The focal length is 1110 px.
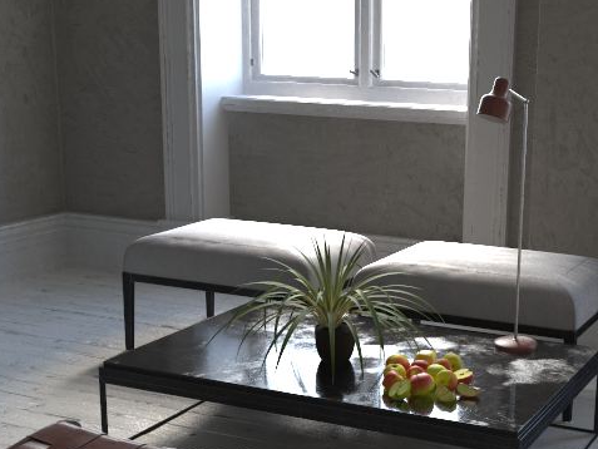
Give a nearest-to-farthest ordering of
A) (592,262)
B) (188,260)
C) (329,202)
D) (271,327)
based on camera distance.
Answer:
1. (271,327)
2. (592,262)
3. (188,260)
4. (329,202)

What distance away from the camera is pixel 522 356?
131 inches

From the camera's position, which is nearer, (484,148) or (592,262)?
(592,262)

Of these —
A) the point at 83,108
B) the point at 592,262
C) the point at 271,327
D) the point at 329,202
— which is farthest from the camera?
the point at 83,108

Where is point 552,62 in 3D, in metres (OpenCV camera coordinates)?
(0.99, -0.64, 4.34)

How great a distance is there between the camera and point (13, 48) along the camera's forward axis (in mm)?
5549

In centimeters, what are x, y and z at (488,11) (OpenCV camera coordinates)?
(78, -88, 462)

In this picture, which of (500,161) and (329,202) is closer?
(500,161)

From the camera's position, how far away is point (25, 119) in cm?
565

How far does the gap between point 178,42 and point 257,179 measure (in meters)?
0.75

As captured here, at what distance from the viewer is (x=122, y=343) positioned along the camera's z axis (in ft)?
15.0

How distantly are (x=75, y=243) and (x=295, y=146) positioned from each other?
1.32m

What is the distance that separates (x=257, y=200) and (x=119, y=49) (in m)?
0.98

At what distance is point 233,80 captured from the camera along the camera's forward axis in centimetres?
564

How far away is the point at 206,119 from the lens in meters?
5.46

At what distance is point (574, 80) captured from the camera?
431 cm

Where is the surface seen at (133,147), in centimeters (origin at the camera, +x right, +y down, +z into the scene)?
(-81, -37, 566)

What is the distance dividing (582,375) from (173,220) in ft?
9.24

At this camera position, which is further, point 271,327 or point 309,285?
point 271,327

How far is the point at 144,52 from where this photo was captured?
218 inches

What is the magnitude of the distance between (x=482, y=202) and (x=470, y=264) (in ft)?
3.26

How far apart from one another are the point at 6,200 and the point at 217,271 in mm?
1804

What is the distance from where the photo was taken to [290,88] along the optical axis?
5589 millimetres
